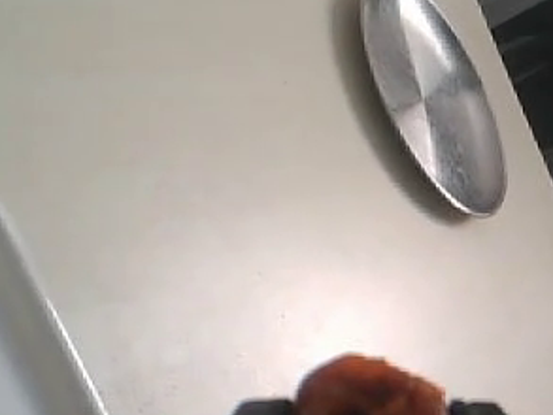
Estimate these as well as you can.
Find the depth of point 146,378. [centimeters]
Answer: 37 centimeters
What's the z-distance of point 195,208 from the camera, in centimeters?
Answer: 44 centimeters
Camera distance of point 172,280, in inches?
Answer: 16 inches
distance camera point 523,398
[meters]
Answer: 0.64 meters
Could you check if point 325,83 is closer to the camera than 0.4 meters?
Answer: nope
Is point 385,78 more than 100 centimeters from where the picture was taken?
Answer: nope
